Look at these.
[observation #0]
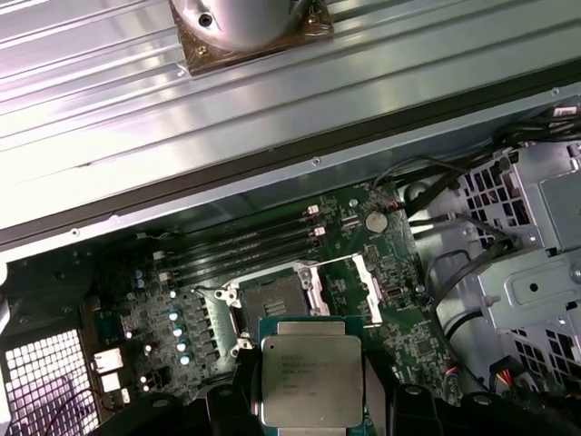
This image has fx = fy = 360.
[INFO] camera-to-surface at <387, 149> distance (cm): 19.6
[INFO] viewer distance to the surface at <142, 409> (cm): 9.7
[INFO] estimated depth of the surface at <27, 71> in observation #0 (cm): 38.5
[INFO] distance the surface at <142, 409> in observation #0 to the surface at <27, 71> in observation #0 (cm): 43.5
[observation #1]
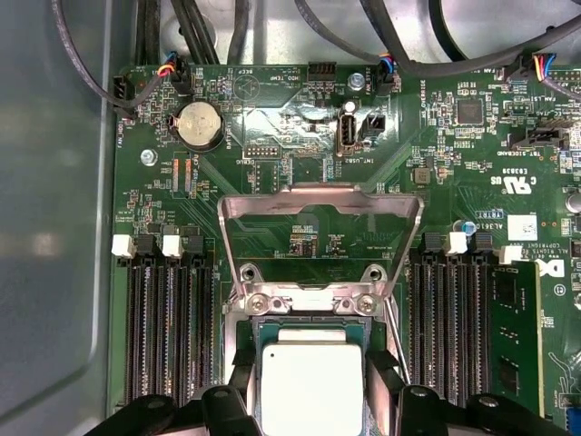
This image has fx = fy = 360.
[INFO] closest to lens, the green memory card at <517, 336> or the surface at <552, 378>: green memory card at <517, 336>
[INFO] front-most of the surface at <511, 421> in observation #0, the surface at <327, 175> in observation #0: surface at <511, 421> in observation #0
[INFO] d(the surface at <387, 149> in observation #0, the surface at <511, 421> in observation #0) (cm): 13.9
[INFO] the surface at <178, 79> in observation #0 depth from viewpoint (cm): 38.4
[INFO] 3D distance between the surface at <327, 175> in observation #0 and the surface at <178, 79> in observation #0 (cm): 22.1
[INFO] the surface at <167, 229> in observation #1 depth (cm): 16.1
